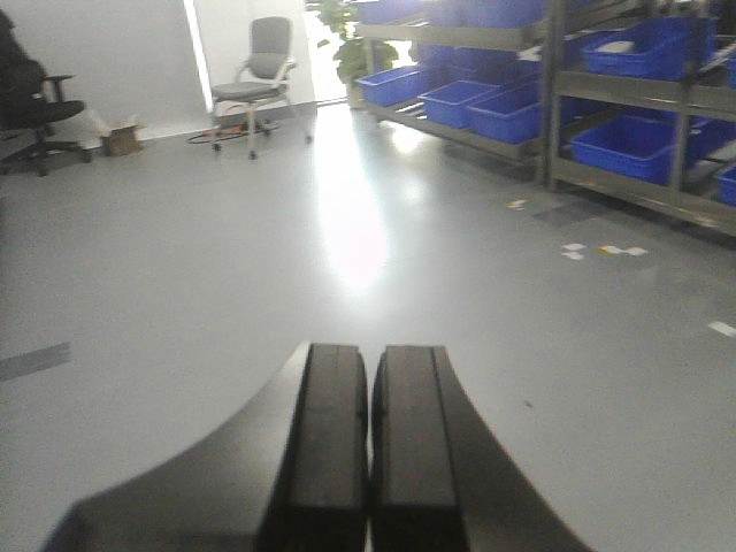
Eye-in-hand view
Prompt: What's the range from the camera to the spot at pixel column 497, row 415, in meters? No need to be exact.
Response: 1.42m

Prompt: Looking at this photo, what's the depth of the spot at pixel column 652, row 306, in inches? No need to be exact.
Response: 71in

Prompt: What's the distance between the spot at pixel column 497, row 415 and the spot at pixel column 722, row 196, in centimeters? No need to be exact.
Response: 131cm

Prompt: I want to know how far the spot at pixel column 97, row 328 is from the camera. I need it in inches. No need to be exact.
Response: 79in

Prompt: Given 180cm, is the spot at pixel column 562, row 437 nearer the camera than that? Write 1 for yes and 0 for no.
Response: 1

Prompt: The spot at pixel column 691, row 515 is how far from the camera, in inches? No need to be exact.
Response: 44in

